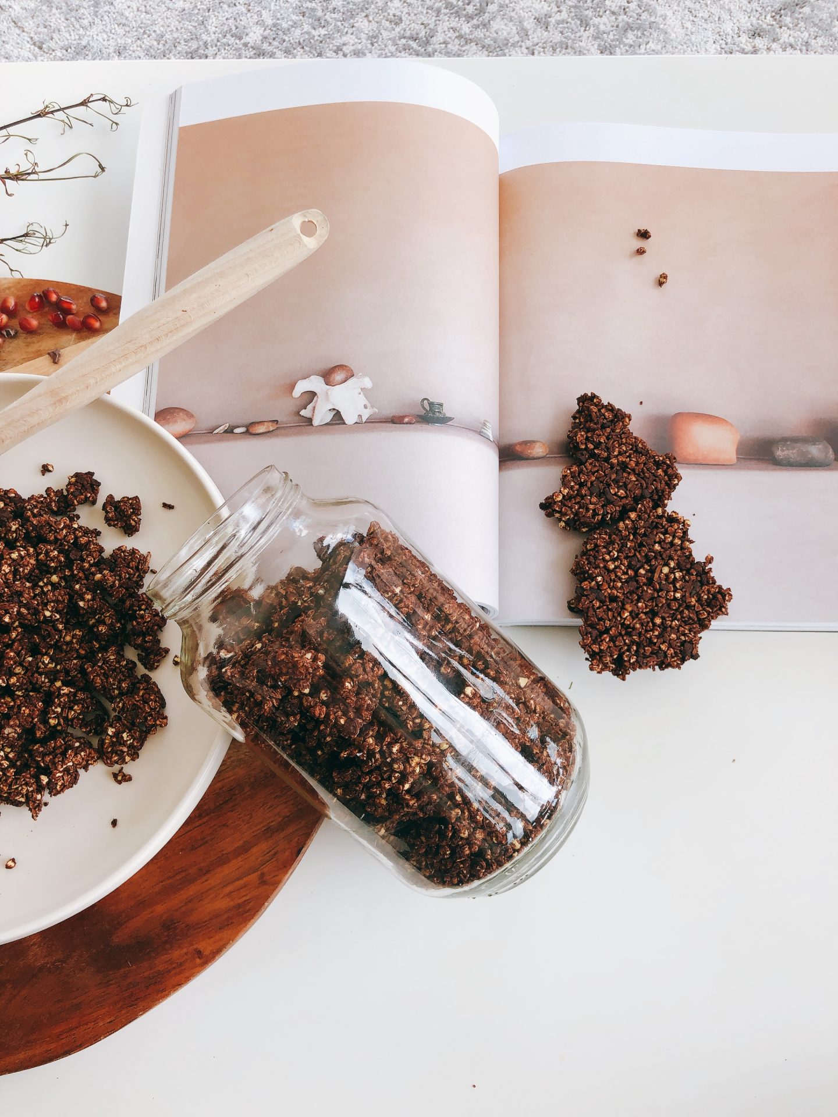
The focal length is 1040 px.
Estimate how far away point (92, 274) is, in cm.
48.0
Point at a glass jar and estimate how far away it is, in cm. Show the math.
Position in the image: (376, 688)
Opposite edges: (201, 527), (553, 852)
Size in pixels = √((553 − 201)² + (852 − 527)²) = 479 px
Physical size ≈ 17.0 cm
Depth = focal length × physical size / size in pixels = 1040 × 17.0 / 479 = 36.9 cm
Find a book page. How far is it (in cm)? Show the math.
Position in the image: (353, 294)
Opposite edges: (299, 66), (487, 607)
Size in pixels = √((487 − 299)² + (607 − 66)²) = 573 px
Physical size ≈ 25.1 cm
Depth = focal length × physical size / size in pixels = 1040 × 25.1 / 573 = 45.6 cm
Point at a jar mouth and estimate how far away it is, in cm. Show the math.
Position in the image: (224, 542)
Opposite edges: (159, 608), (290, 477)
Size in pixels = √((290 − 159)² + (608 − 477)²) = 185 px
Physical size ≈ 6.3 cm
Depth = focal length × physical size / size in pixels = 1040 × 6.3 / 185 = 35.4 cm
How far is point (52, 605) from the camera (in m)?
0.391
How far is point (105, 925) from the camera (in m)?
0.408
